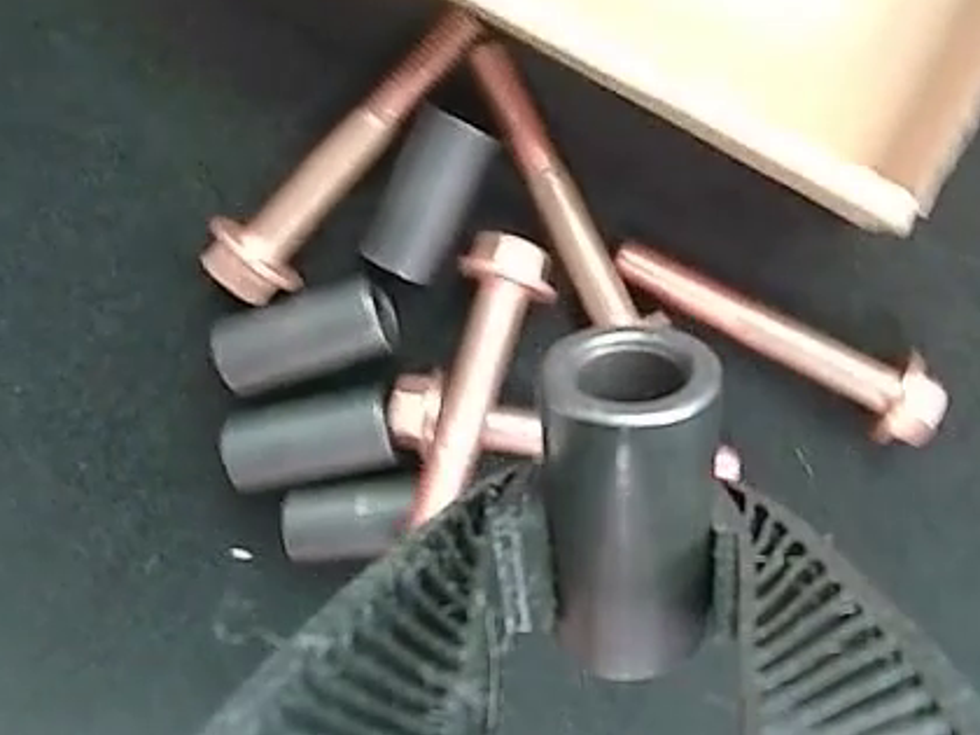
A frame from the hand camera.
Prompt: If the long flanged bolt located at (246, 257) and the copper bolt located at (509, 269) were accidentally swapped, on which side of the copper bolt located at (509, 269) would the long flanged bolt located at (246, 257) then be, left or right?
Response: right

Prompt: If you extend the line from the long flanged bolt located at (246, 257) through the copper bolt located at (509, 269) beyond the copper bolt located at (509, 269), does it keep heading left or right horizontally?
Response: right

